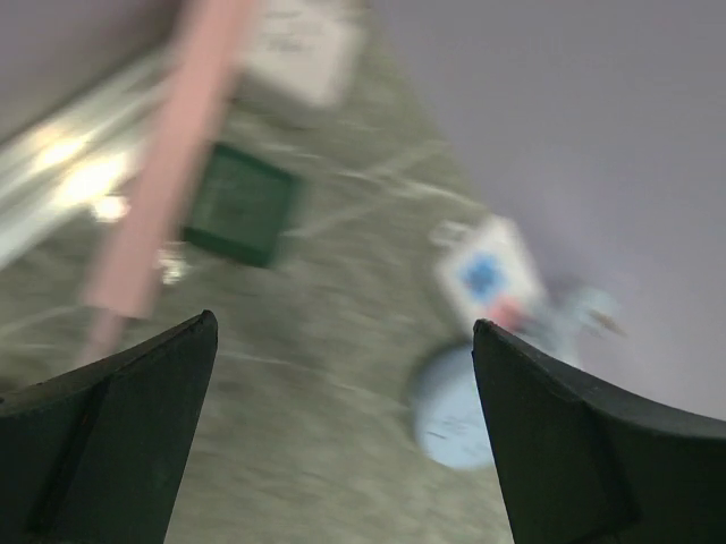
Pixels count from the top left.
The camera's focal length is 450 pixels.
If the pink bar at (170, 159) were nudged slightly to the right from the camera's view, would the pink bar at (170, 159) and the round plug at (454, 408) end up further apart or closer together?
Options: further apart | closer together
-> closer together
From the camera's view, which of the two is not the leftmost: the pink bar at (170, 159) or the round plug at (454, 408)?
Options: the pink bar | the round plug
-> the round plug
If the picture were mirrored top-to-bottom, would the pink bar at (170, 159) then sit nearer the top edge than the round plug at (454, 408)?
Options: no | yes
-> no
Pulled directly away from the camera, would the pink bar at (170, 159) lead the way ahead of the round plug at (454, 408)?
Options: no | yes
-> no
